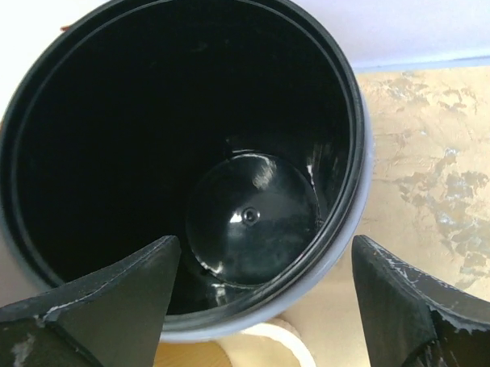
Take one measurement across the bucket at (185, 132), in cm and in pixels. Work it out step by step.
Real size ≈ 24.1 cm
Edges: (21, 81), (354, 226)
Size in pixels = √((354 - 21)² + (226 - 81)²) = 363 px
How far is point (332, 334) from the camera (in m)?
0.449
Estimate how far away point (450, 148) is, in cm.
50.7
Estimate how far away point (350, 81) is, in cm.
21.2
